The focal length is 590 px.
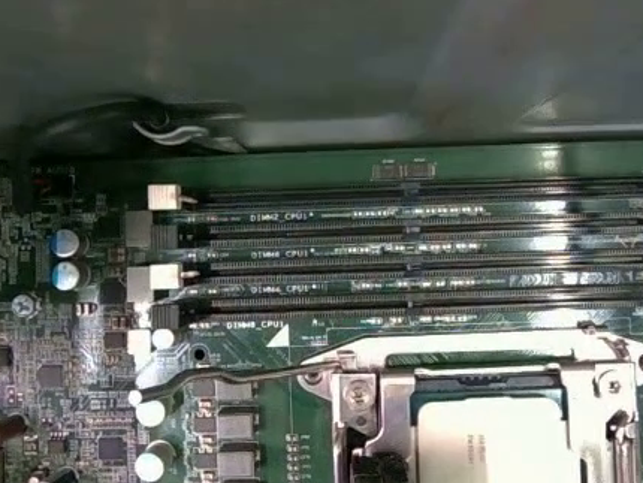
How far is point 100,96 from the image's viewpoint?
0.397ft

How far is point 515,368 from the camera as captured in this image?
16.0cm

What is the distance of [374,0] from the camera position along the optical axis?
79 mm

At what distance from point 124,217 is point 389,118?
0.080 meters

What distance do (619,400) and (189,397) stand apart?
0.389ft

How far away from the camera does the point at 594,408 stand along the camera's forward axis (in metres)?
0.158

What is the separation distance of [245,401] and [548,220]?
9.8cm

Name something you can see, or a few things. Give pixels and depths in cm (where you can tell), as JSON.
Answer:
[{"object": "silvery cpu cover", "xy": [618, 446], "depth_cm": 15.8}, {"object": "thin wire locking lever", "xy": [244, 379]}]

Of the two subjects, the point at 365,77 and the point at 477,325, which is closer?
the point at 365,77

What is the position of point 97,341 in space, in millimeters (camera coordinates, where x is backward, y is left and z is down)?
(-169, 64, 28)

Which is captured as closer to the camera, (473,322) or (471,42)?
(471,42)

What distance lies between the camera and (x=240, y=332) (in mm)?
167

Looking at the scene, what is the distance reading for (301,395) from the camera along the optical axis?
0.167 metres

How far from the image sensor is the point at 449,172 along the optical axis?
0.542ft

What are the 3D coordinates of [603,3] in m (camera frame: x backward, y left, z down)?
(-0.078, -0.038, -0.032)

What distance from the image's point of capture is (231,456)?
160 mm

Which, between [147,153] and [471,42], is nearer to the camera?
[471,42]

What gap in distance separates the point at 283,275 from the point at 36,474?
3.49 inches
